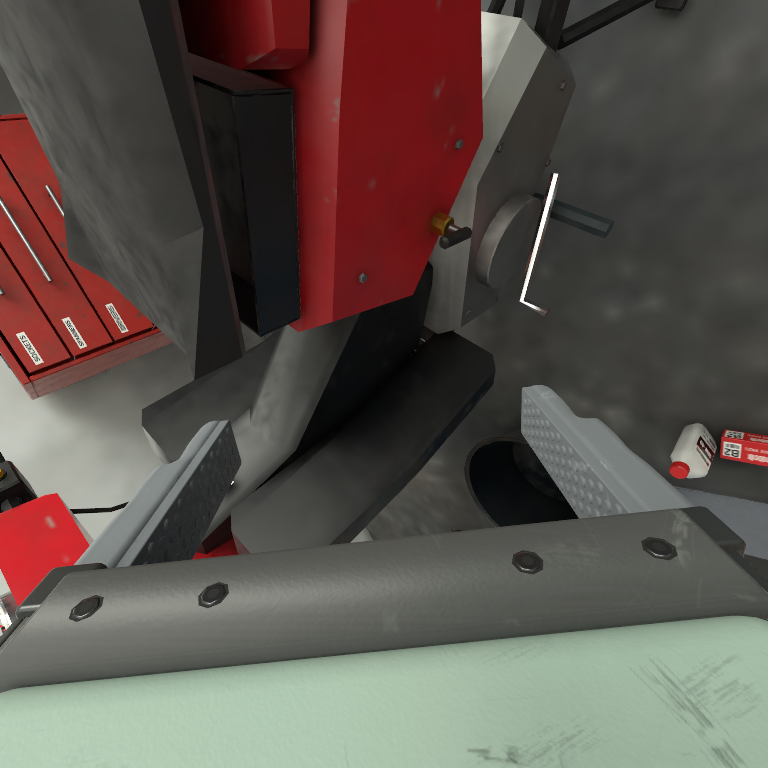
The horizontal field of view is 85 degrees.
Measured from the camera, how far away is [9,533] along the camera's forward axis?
1.709 ft

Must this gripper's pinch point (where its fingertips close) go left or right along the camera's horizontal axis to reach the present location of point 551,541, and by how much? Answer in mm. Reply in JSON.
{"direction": "right", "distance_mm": 30}

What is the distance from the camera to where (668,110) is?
0.679m

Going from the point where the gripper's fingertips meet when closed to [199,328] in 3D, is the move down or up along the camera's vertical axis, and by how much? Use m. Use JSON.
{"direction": "up", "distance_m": 0.058}

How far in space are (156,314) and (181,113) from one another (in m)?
0.206

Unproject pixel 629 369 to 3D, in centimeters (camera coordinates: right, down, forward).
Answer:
(53.5, -3.2, 91.4)

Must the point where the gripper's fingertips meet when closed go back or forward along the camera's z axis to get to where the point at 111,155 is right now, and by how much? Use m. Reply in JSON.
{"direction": "forward", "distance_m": 0.099}

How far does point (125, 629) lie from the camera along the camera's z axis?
63 mm

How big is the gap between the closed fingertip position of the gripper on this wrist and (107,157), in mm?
260

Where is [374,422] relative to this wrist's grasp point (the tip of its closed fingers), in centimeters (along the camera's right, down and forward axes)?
(-1.3, 4.8, 53.5)

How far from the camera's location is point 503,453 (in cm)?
124.0

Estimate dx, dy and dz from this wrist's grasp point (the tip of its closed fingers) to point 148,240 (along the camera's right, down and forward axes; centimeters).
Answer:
(-16.5, -11.8, 13.5)

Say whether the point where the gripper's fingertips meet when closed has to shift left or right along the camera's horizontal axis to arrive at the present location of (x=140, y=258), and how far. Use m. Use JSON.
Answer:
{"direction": "left", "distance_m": 0.191}

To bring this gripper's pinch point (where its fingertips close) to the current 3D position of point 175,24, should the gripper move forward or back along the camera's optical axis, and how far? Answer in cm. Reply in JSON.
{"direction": "forward", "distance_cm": 5.2}

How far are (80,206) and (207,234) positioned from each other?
0.626 ft

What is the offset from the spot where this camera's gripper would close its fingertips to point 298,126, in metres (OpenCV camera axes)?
(-0.063, -0.212, 0.155)

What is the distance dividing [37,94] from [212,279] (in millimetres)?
179

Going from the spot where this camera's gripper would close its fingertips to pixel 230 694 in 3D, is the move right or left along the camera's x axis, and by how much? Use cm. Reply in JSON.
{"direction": "left", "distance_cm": 1.7}

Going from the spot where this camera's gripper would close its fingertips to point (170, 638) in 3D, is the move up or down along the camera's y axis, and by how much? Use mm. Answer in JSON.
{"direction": "down", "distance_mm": 21}

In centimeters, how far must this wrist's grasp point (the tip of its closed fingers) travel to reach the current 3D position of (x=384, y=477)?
49.2
